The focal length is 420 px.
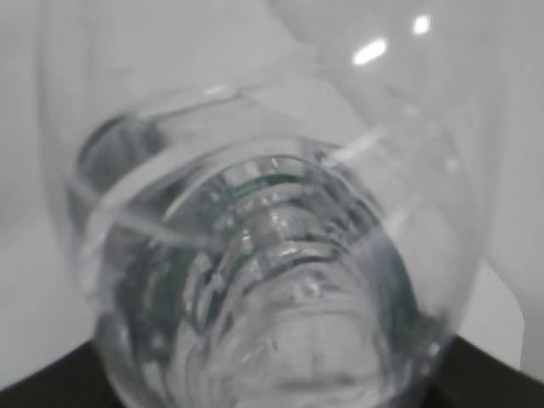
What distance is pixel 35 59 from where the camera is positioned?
0.270 m

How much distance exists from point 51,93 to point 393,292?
253 mm

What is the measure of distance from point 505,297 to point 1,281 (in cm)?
49.0

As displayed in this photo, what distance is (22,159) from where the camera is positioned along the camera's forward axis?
0.235m

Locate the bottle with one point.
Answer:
[272,255]

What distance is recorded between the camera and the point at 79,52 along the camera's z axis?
28.5cm

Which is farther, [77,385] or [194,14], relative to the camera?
[194,14]

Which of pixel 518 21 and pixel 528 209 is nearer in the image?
pixel 518 21

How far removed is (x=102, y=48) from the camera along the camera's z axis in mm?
293

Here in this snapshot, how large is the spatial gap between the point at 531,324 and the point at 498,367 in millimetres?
527

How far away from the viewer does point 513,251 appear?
469 millimetres

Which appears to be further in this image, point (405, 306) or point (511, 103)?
point (511, 103)

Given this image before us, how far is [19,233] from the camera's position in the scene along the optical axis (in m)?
0.216

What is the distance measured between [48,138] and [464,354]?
253mm

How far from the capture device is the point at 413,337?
0.079 m

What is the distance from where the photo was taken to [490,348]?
416 millimetres

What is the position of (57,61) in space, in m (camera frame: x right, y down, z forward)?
(-0.143, -0.084, 0.277)

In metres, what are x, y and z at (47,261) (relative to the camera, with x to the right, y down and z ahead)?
(-0.117, 0.038, 0.218)
